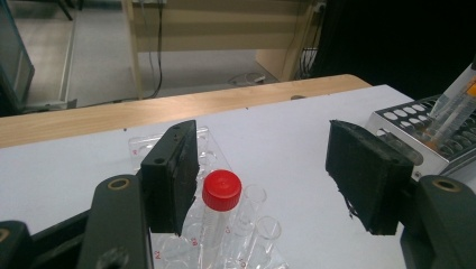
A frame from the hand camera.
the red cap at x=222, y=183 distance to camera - 13.1 cm
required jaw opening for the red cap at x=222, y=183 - 2.0 cm
